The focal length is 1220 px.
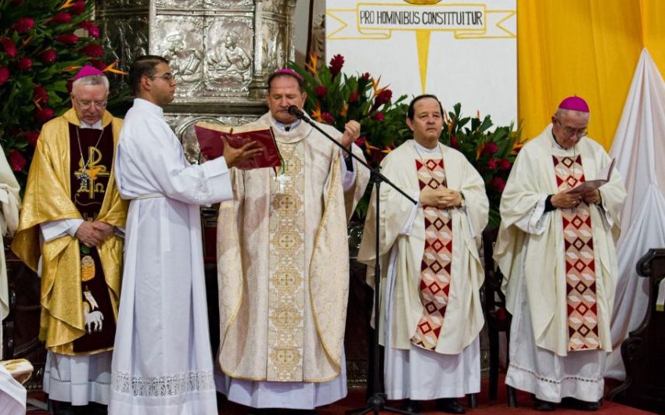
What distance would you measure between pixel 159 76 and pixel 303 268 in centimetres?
134

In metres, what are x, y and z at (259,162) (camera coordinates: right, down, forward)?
(-0.38, -0.24, 6.44)

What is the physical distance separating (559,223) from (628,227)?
88.7 inches

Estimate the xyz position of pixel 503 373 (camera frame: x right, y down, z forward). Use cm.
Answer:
(122, 119, 875)

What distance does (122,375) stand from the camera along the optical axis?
21.4ft

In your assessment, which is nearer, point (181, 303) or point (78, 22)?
point (181, 303)

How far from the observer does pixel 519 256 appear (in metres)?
7.53

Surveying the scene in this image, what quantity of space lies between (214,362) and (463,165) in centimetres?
192

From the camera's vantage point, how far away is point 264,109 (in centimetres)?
871

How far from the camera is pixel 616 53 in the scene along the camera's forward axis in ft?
31.9

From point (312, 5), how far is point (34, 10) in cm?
274

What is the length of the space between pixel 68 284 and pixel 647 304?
4361mm

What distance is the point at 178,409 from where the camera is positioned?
6.50 metres

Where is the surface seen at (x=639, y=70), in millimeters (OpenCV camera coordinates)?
(2430, -1083, 9645)

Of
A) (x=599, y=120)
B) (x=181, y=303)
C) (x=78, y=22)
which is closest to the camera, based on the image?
(x=181, y=303)

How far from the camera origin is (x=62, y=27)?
8095mm

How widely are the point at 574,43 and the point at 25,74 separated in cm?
437

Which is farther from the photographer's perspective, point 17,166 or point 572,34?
point 572,34

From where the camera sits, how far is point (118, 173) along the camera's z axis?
6.68m

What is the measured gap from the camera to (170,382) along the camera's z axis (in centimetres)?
648

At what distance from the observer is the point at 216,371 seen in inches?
276

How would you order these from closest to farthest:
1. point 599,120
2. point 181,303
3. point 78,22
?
1. point 181,303
2. point 78,22
3. point 599,120
